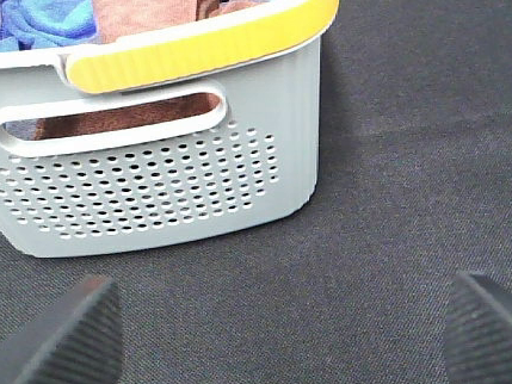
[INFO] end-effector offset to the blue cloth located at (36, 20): Left: 192 mm, up: 9 mm, forward: 389 mm.
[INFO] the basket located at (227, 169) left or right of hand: Left.
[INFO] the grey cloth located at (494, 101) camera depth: 498 mm.
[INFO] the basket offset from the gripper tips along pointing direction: 241 mm.
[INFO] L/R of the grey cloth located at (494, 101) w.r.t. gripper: Right.
